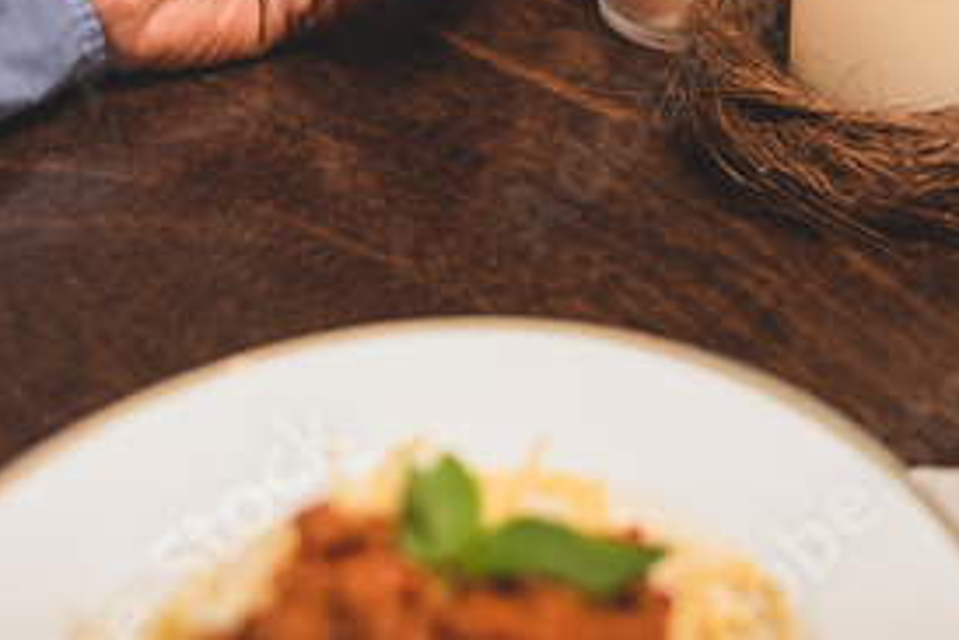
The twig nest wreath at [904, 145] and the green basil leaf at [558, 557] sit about 22.1 cm from each other.
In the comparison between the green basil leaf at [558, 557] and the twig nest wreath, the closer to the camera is the green basil leaf.
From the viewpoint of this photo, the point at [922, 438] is 62.7 cm away.
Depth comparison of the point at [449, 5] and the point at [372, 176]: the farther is the point at [449, 5].
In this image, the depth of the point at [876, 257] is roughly 69.7 cm.
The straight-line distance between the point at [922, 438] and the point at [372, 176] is 22.8 cm.
